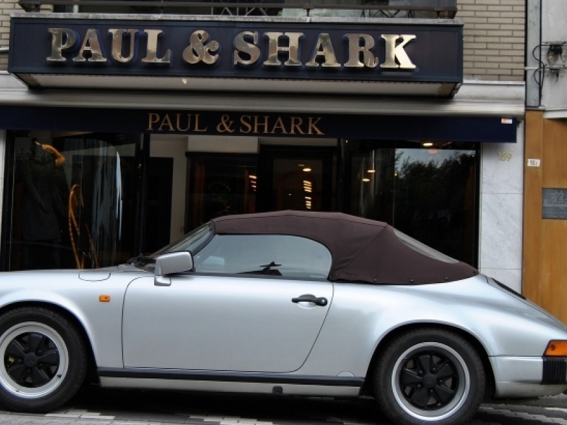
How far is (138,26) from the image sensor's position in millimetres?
10648

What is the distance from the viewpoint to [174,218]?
1218cm

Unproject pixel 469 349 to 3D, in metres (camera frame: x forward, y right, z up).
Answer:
(5.85, 1.27, -0.94)

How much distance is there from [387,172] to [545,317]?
5672 millimetres

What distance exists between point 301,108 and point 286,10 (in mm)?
1369

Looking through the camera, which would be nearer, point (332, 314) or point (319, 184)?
point (332, 314)

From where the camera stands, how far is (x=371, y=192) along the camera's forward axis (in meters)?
11.7

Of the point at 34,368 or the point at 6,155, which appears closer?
the point at 34,368

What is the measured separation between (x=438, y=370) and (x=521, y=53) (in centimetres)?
672

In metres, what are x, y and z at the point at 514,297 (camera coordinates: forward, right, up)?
(6.25, 1.68, -0.62)

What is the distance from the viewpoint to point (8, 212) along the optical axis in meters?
11.7

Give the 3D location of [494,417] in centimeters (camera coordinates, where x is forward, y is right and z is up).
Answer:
(699, 172, -167)

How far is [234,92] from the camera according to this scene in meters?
11.3

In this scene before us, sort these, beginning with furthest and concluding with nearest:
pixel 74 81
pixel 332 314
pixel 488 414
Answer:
pixel 74 81, pixel 488 414, pixel 332 314

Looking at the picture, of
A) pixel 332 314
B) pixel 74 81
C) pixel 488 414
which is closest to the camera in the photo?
pixel 332 314

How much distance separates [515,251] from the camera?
1127 centimetres

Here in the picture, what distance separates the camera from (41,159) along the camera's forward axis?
464 inches

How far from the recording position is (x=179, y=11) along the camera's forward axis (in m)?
11.4

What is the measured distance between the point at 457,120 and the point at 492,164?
0.75m

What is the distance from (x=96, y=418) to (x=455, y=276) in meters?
2.79

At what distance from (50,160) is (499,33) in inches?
252

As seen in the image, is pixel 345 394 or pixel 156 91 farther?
pixel 156 91

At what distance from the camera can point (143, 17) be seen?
422 inches
